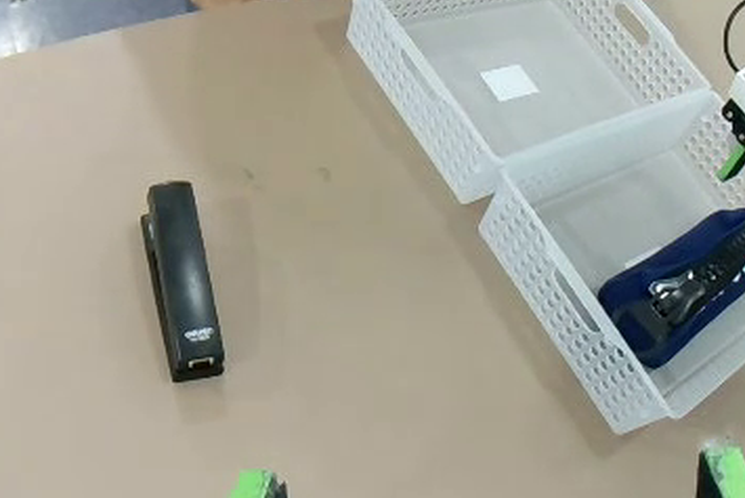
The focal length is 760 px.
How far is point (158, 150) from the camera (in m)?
0.51
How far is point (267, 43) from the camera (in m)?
0.60
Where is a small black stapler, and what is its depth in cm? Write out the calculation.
Position in the image: (173, 236)
Edge pixels: (162, 183), (199, 377)
Size in the image = sqrt((199 - 162)^2 + (377 - 183)^2) = 197 px
Physical size: about 11.9 cm
Depth = focal length * physical size / size in the image = 760 * 11.9 / 197 = 45.9 cm
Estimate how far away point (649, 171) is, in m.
0.70
